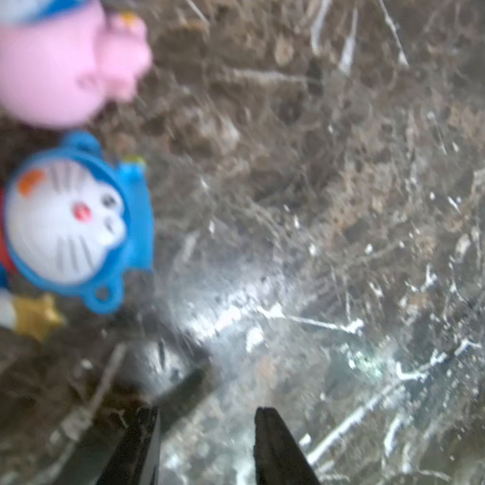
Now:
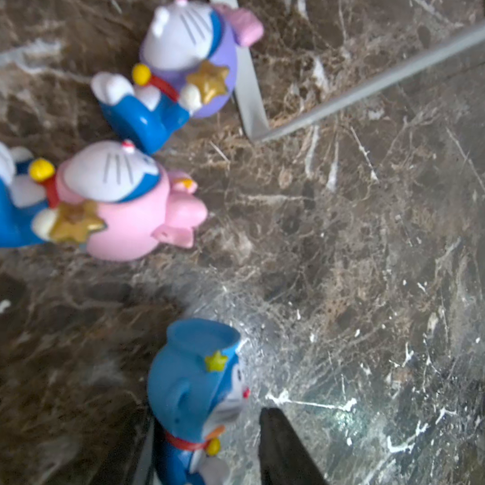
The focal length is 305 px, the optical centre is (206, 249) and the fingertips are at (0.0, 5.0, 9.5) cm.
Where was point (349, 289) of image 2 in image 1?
[361, 198]
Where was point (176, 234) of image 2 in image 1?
[109, 82]
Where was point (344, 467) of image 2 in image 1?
[344, 390]
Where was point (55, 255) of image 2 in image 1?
out of view
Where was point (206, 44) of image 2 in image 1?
out of view
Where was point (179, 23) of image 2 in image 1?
out of view
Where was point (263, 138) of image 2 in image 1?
out of view
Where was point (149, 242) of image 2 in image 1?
[78, 95]
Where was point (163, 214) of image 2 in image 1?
[90, 54]
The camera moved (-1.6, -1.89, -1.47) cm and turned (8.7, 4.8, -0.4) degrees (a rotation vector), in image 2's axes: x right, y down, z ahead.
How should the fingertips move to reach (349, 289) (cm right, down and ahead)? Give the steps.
Match in image 1: (361, 198)
Lens distortion: small, but non-square pixels can throw off triangulation
Estimated depth ≈ 15.5 cm
Right of the camera = (x - centre x) · depth / focal length = (349 - 206) · 15.5 / 305 = 7.3 cm
Down from the camera = (y - centre y) · depth / focal length = (289 - 249) · 15.5 / 305 = 2.0 cm
Offset = (right, down, depth) - fingertips = (7.3, 2.0, 15.5) - (0.0, 5.0, 9.5) = (7.3, -3.0, 6.0) cm
Is that point where the fingertips would close? no
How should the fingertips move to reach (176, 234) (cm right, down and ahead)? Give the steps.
Match in image 1: (109, 82)
Lens distortion: small
With the camera's turn undone = (109, 82) rotated by (-8.7, -4.8, 0.4) degrees = (89, 133)
Shift in y = 133 - 234 = -101 px
Pixels from centre = 133 - 249 = -116 px
Depth = (focal length · move down - pixels from centre · move ahead) / shift = (305 · (-1.89) - (-116) · (-1.47)) / (-101) = (-576.45 - 170.52) / (-101) = -746.97 / (-101) = 7.4 cm
Right of the camera = (x - centre x) · depth / focal length = (176 - 206) · 7.4 / 305 = -0.7 cm
Down from the camera = (y - centre y) · depth / focal length = (234 - 249) · 7.4 / 305 = -0.4 cm
Offset = (right, down, depth) - fingertips = (-0.7, -0.4, 7.4) - (0.0, 5.0, 9.5) = (-0.7, -5.4, -2.1) cm
Is that point where the fingertips would close? no
